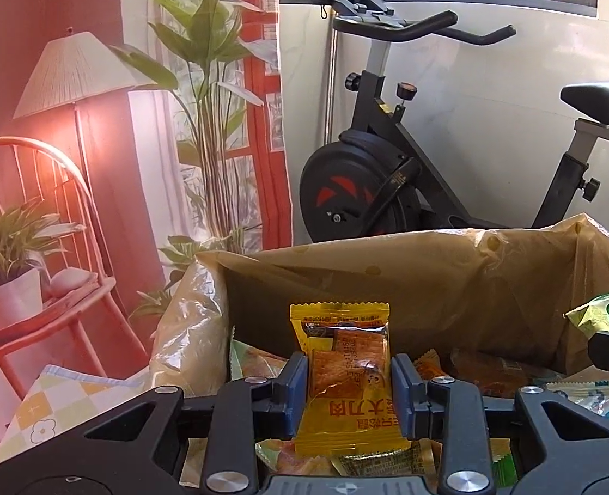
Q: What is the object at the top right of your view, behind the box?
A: An exercise bike
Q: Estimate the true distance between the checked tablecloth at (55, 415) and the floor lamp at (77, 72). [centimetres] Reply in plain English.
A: Straight line: 53.6 cm.
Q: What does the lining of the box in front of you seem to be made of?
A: It seems to be made of shiny brown paper or plastic.
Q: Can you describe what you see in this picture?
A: A black gripper holds a yellow snack packet over a lined box of wrapped snacks, with an exercise bike and a pink backdrop showing a lamp, a chair and plants behind it.
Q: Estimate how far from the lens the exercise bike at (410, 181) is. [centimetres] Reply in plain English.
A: It's about 106.6 cm away.
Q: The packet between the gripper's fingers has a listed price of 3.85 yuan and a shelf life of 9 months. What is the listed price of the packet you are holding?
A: 3.85 yuan
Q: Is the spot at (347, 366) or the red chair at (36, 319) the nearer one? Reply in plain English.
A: It's the spot at (347, 366).
